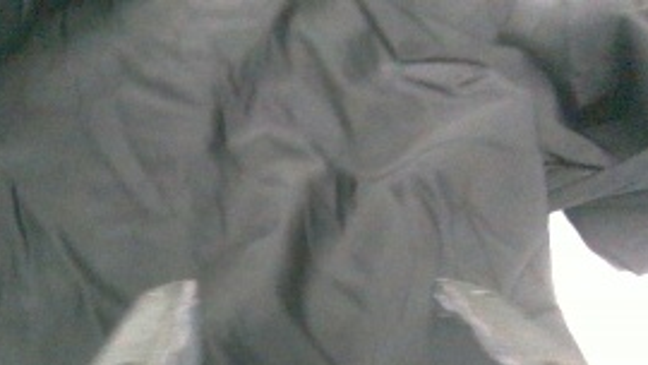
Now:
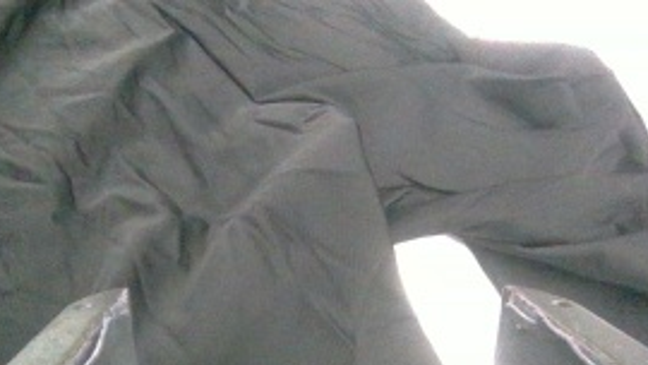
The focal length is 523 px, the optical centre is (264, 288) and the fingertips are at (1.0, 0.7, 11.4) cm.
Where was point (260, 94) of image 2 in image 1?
[405, 53]
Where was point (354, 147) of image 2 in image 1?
[523, 120]
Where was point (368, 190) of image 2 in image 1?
[537, 168]
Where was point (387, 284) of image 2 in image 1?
[540, 267]
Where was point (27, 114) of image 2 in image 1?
[179, 32]
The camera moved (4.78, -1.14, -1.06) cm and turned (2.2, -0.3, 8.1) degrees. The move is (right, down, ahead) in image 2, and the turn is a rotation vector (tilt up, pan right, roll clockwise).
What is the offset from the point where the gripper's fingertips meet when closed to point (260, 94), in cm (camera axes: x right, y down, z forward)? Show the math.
Same point in image 1: (405, 53)
Lens distortion: small
With the camera's turn undone = (405, 53) rotated by (-2.2, 0.3, -8.1) degrees = (373, 59)
Parallax in x = 373 - 260 = 113 px
Pixels from centre = 373 - 264 = 109 px
Depth = (focal length × move right - pixels from centre × move ahead) / parallax = (523 × 4.78 - 109 × (-1.06)) / 113 = (2499.94 - (-115.54)) / 113 = 2615.48 / 113 = 23.1 cm
Right of the camera = (x - centre x) × depth / focal length = (260 - 264) × 23.1 / 523 = -0.2 cm
Down from the camera = (y - centre y) × depth / focal length = (94 - 288) × 23.1 / 523 = -8.6 cm
Offset = (right, down, depth) - fingertips = (-0.2, -8.6, 23.1) - (1.0, 0.7, 11.4) = (-1.2, -9.3, 11.7) cm
Would closing now pinch that exact spot? no
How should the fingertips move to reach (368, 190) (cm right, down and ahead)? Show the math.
Same point in image 1: (537, 168)
Lens distortion: small
With the camera's turn undone = (537, 168) rotated by (-2.2, 0.3, -8.1) degrees = (520, 152)
Parallax in x = 520 - 368 = 152 px
Pixels from centre = 520 - 264 = 256 px
Depth = (focal length × move right - pixels from centre × move ahead) / parallax = (523 × 4.78 - 256 × (-1.06)) / 152 = (2499.94 - (-271.36)) / 152 = 2771.3 / 152 = 18.2 cm
Right of the camera = (x - centre x) × depth / focal length = (368 - 264) × 18.2 / 523 = 3.6 cm
Down from the camera = (y - centre y) × depth / focal length = (190 - 288) × 18.2 / 523 = -3.4 cm
Offset = (right, down, depth) - fingertips = (3.6, -3.4, 18.2) - (1.0, 0.7, 11.4) = (2.6, -4.1, 6.8) cm
Would closing now pinch that exact spot? no
